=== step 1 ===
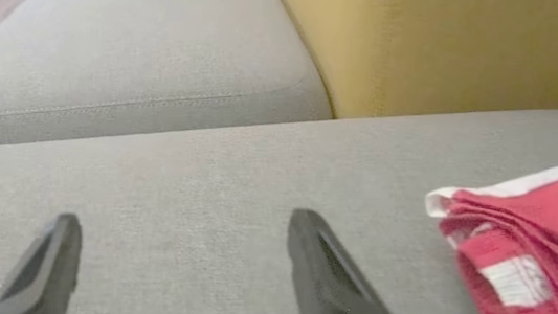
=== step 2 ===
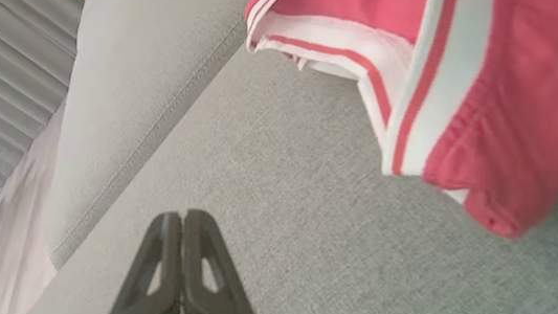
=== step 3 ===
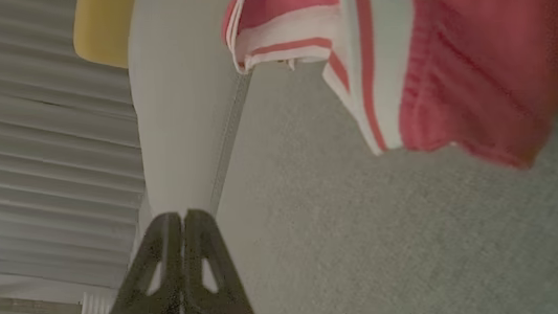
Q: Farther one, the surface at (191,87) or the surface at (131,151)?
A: surface at (131,151)
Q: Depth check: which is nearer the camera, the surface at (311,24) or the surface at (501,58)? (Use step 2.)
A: surface at (501,58)
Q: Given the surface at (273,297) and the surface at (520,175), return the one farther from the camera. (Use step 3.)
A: surface at (273,297)
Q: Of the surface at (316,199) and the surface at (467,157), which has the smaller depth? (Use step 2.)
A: surface at (467,157)
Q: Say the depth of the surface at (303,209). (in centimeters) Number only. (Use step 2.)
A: 24.6
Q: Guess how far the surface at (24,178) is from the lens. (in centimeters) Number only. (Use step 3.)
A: 376.8
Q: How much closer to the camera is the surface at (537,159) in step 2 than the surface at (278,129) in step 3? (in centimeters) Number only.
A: 19.2
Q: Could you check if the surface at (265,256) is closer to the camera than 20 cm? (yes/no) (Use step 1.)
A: no
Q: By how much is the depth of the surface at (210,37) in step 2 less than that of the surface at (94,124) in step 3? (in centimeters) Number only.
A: 315.6
